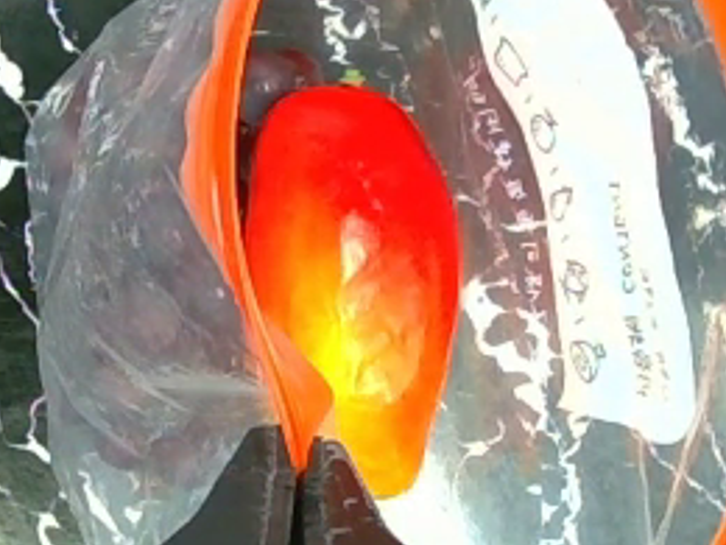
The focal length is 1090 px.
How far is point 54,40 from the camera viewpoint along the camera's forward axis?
14.82 inches

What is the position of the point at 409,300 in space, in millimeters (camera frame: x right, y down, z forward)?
(11, 7, 263)

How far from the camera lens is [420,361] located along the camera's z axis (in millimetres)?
264

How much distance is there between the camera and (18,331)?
0.363 m

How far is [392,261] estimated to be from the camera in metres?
0.262

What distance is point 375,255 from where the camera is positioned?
10.31 inches

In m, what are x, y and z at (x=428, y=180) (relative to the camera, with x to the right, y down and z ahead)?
(0.015, -0.022, 0.263)

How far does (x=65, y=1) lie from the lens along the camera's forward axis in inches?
14.92

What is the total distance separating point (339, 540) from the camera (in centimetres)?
10.5

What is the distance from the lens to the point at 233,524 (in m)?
0.109

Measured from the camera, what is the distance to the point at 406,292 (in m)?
0.263
